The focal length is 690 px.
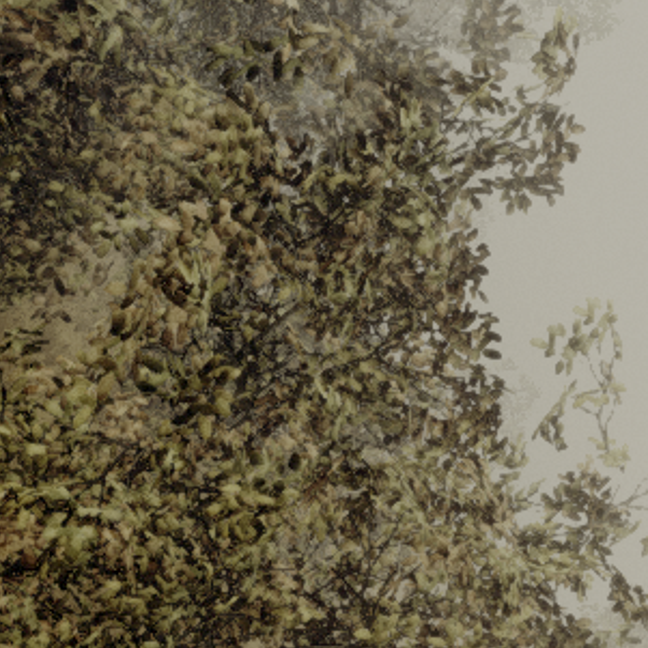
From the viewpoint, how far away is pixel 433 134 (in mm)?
3590

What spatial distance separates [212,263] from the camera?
3.43m

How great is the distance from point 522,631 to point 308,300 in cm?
242

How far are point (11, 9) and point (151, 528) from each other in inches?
128

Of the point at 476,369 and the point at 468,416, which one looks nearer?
the point at 468,416

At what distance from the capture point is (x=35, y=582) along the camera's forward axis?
4332mm

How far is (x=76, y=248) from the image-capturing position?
6.88 meters

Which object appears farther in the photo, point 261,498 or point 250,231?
point 250,231

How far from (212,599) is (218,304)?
1.91 meters

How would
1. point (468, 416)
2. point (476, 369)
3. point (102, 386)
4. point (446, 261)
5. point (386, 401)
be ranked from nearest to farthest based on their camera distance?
point (102, 386) < point (446, 261) < point (468, 416) < point (476, 369) < point (386, 401)

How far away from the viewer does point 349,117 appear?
21.7ft

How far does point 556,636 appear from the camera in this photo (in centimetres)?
421

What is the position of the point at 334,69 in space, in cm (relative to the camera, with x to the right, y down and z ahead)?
(8, -113, 337)

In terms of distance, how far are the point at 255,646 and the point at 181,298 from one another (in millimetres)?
7548

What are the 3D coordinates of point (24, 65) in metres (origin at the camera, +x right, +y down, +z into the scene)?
(-2.06, -1.77, 5.55)

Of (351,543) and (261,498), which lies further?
(351,543)

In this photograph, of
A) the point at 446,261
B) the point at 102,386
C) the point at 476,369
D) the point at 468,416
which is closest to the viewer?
the point at 102,386

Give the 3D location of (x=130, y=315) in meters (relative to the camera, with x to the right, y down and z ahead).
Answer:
(-0.76, -0.01, 2.96)

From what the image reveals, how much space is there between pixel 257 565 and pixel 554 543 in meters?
1.97

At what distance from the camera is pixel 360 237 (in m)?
3.50

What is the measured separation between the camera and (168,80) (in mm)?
4569

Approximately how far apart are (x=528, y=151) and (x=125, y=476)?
3.50 metres

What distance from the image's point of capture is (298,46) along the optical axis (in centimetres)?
331
